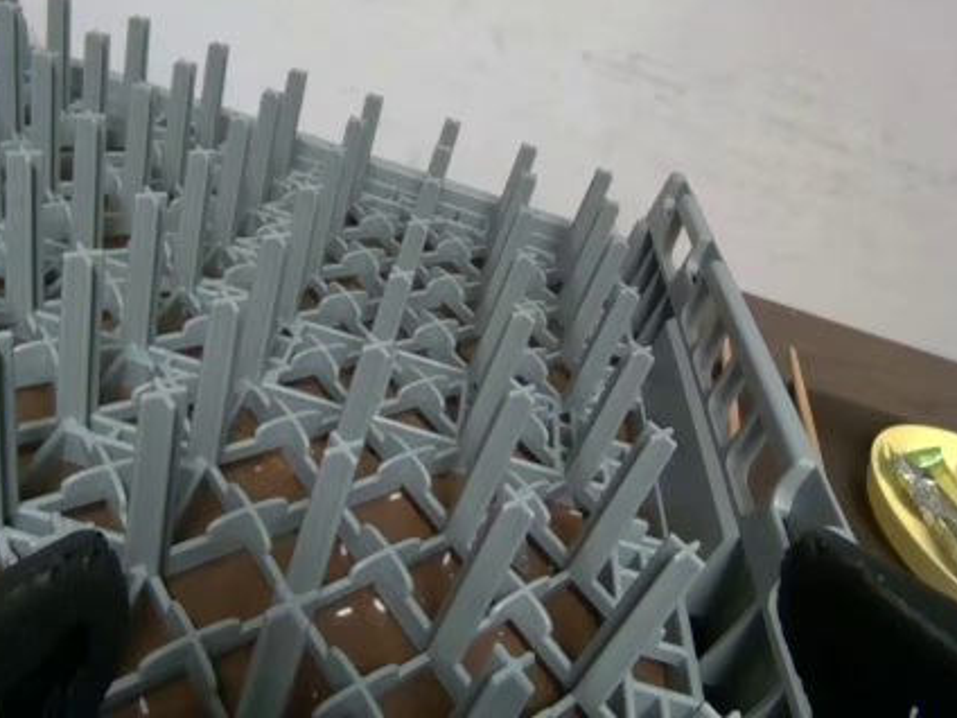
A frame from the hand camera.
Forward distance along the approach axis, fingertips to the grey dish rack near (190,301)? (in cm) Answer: 26.8
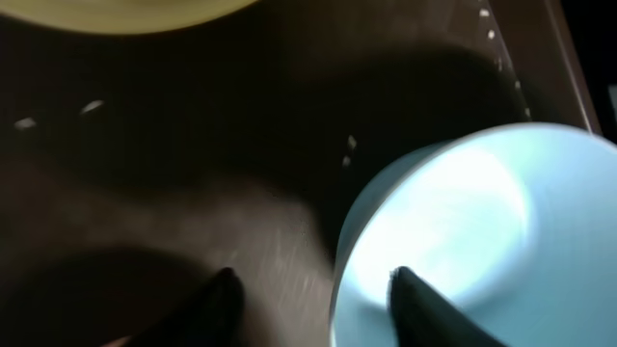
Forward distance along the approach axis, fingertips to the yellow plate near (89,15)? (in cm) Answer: 5.4
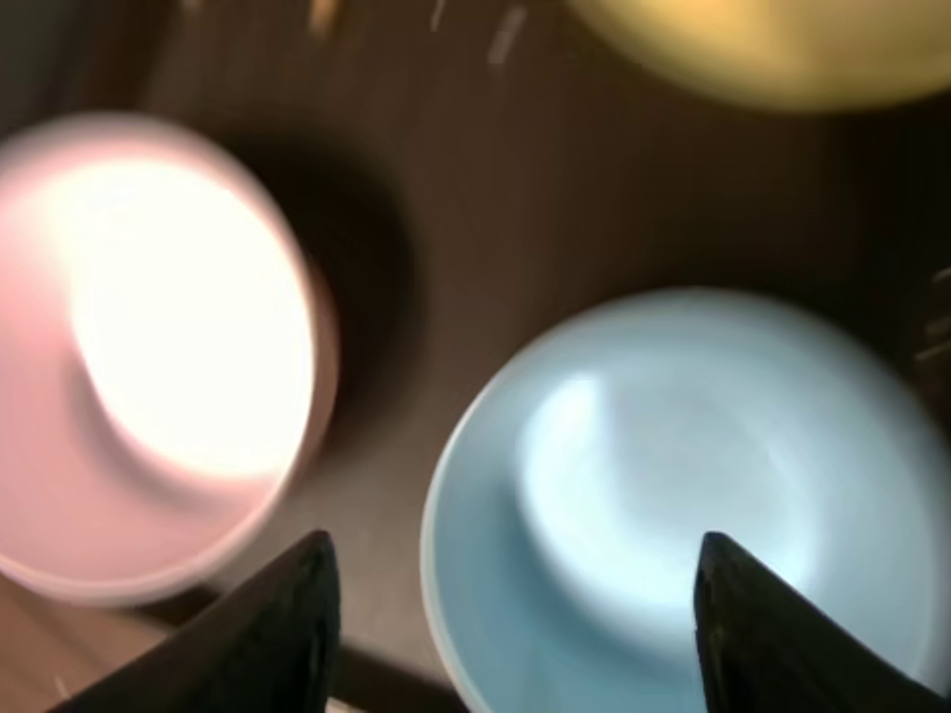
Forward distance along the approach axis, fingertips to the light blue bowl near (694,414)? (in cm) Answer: 9.8
